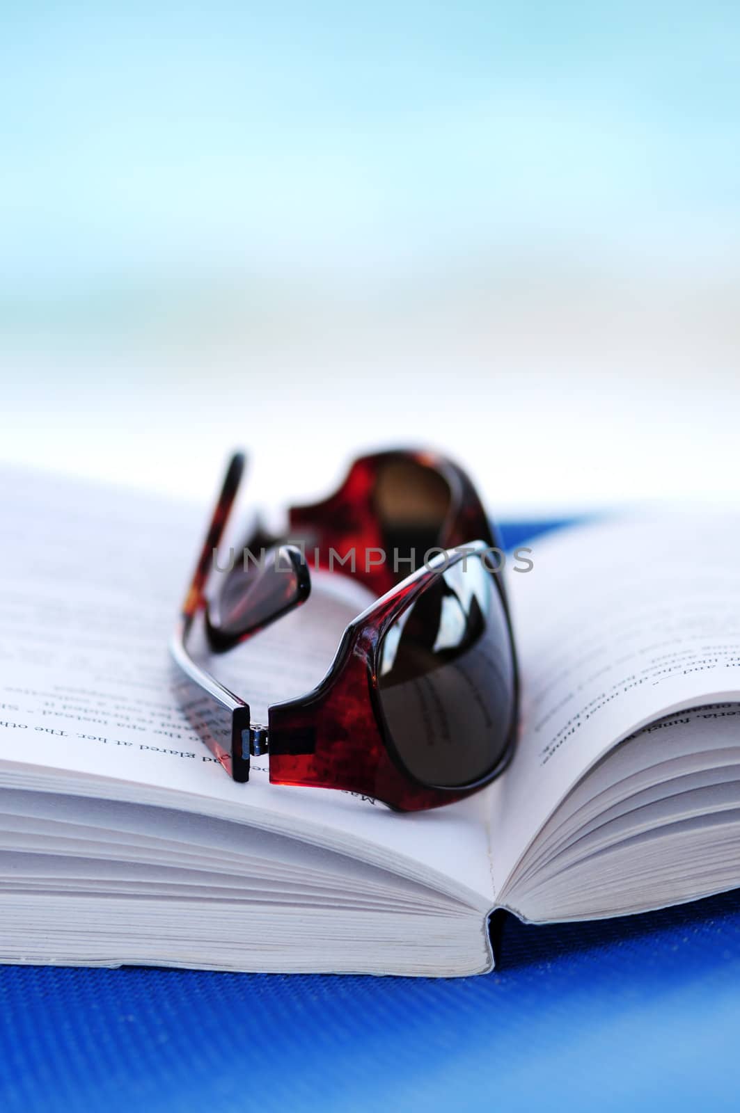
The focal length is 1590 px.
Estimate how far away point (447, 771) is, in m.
0.333
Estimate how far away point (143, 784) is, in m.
0.295
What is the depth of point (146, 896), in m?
0.301
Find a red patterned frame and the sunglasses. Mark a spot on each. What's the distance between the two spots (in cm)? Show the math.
Red patterned frame: at (349, 684), depth: about 32.3 cm
Sunglasses: at (386, 658), depth: about 32.8 cm
Gap across the image: about 0.9 cm
Depth gap = 32.8 - 32.3 = 0.5 cm
Straight-line distance = sqrt(gap across the image^2 + depth gap^2) = sqrt(0.9^2 + 0.5^2) = 1.0 cm
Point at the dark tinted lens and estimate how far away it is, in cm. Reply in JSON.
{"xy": [449, 679], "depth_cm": 34.3}
